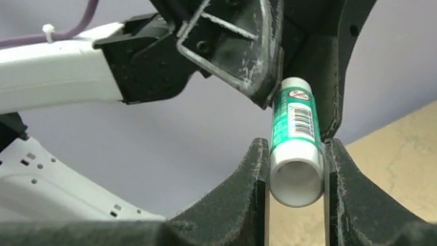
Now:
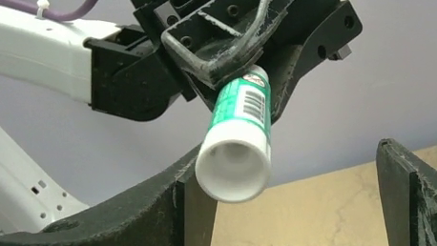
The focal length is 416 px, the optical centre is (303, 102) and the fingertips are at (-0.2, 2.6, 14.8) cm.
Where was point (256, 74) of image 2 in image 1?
[299, 89]
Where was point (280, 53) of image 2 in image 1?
[314, 50]
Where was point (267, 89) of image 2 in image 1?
[312, 100]
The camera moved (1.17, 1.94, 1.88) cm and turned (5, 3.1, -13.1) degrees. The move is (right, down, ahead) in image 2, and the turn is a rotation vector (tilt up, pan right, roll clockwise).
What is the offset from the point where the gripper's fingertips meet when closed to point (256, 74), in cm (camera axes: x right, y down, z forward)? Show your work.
Match in image 1: (299, 89)
Lens distortion: small
Without the rotation = (299, 89) rotated by (-5, -3.1, 13.1) degrees = (276, 122)
Parallax in y = 122 - 74 = 48 px
Pixels from centre = 122 - 102 = 20 px
Depth = (focal length * move down - pixels from centre * move ahead) / parallax = (416 * 1.94 - 20 * 1.88) / 48 = (807.04 - 37.6) / 48 = 769.44 / 48 = 16.0 cm
Right of the camera = (x - centre x) * depth / focal length = (256 - 303) * 16.0 / 416 = -1.8 cm
Down from the camera = (y - centre y) * depth / focal length = (74 - 102) * 16.0 / 416 = -1.1 cm
Offset = (right, down, depth) - fingertips = (-1.8, -1.1, 16.0) - (-0.2, 2.6, 14.8) = (-1.6, -3.7, 1.2) cm
Between the fingers? no
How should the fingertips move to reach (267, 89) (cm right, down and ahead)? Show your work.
Match in image 1: (312, 100)
Lens distortion: small
Without the rotation = (312, 100) rotated by (-5, -3.1, 13.1) degrees = (286, 136)
Parallax in y = 136 - 89 = 47 px
Pixels from centre = 136 - 102 = 34 px
Depth = (focal length * move down - pixels from centre * move ahead) / parallax = (416 * 1.94 - 34 * 1.88) / 47 = (807.04 - 63.92) / 47 = 743.12 / 47 = 15.8 cm
Right of the camera = (x - centre x) * depth / focal length = (267 - 303) * 15.8 / 416 = -1.4 cm
Down from the camera = (y - centre y) * depth / focal length = (89 - 102) * 15.8 / 416 = -0.5 cm
Offset = (right, down, depth) - fingertips = (-1.4, -0.5, 15.8) - (-0.2, 2.6, 14.8) = (-1.2, -3.1, 1.0) cm
Between the fingers? no
